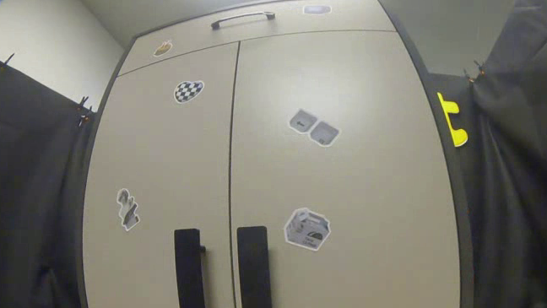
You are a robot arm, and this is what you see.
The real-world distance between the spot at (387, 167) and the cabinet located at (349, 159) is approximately 0.04 m.
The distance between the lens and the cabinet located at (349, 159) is 0.29 m.
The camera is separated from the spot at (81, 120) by 1.30 m.
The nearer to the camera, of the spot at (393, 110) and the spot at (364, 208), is the spot at (364, 208).
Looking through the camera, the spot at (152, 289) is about 0.27 m away.
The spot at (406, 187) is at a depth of 0.26 m.
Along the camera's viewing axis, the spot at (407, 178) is 0.27 m out.
